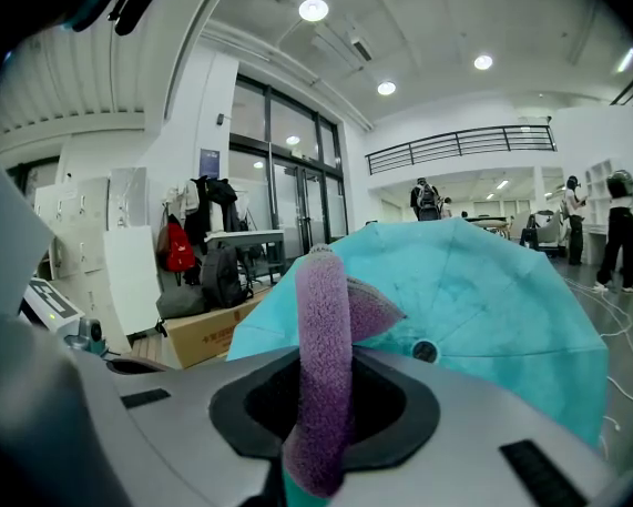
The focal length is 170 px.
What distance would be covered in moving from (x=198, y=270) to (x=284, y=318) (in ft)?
6.95

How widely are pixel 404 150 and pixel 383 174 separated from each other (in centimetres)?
109.6

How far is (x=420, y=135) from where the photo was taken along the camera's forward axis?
4.25 metres

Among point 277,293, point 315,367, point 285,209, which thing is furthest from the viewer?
point 285,209

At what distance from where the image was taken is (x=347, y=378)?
7.9 cm

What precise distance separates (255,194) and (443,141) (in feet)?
18.23

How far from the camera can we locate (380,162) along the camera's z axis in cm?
537.2

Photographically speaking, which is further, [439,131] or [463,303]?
[439,131]

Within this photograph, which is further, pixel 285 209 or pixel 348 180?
pixel 348 180

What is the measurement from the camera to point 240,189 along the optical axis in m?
2.21

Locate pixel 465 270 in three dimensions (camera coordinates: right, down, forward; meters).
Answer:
(0.176, 0.018, 0.155)

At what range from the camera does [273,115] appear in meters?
3.29

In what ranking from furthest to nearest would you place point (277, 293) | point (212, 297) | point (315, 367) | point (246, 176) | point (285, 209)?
1. point (285, 209)
2. point (246, 176)
3. point (212, 297)
4. point (277, 293)
5. point (315, 367)

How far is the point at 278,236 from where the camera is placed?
1684 mm

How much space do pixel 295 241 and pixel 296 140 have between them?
2576mm

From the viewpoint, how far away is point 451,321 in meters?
0.12

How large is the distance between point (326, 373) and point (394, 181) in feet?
20.25

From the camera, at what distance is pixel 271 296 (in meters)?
0.30

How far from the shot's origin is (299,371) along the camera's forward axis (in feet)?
0.28

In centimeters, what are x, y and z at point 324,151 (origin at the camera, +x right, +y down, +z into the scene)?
(19.5, -301.0, 453.2)

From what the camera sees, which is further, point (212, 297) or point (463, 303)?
point (212, 297)

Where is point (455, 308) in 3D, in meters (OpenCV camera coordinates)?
(0.136, 0.054, 0.128)

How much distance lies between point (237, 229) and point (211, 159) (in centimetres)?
122.8
